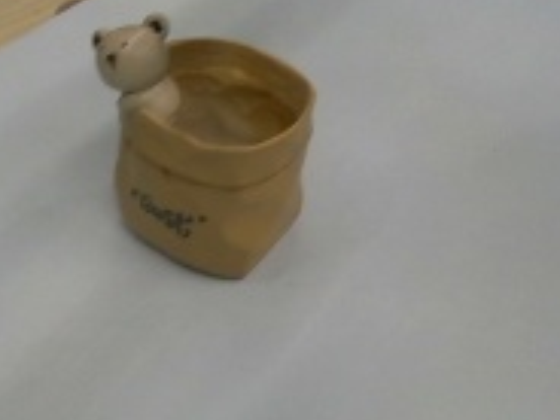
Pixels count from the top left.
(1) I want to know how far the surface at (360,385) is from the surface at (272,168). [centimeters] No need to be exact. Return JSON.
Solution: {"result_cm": 9}
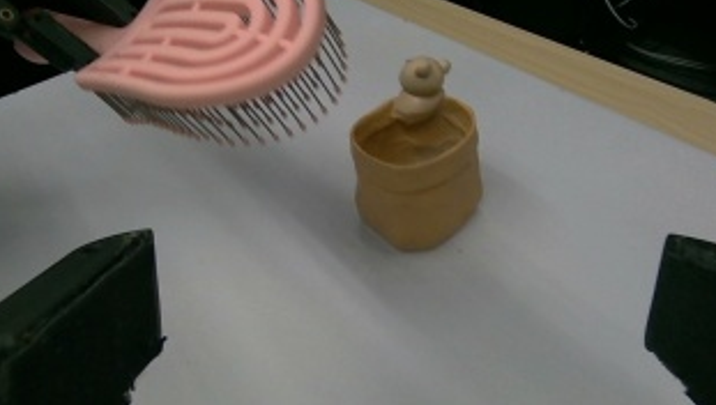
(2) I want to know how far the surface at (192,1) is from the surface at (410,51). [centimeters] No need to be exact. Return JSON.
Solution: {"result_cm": 33}
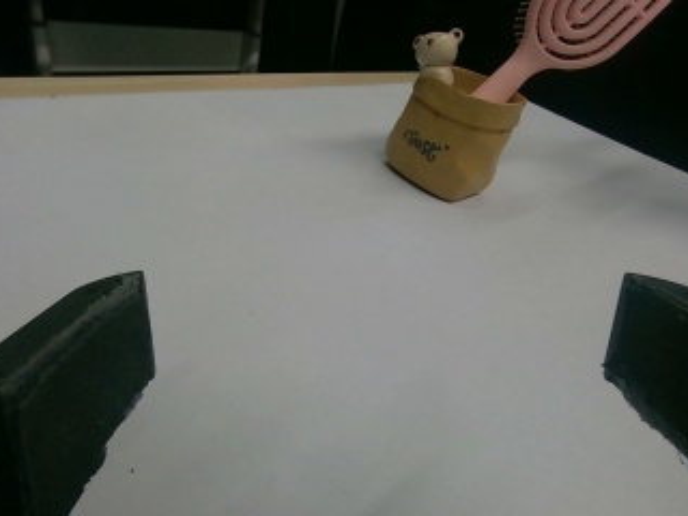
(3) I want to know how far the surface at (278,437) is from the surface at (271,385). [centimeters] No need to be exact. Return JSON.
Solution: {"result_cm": 2}
